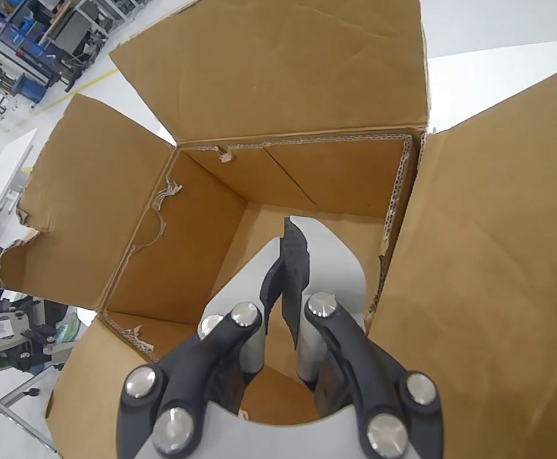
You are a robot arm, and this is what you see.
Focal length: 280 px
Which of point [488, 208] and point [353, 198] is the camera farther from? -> Point [353, 198]
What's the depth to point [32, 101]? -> Approximately 492.0 cm
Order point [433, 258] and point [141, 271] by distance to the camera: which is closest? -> Point [433, 258]
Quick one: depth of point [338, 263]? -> Approximately 10.0 cm
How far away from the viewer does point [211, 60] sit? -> Approximately 23.3 cm
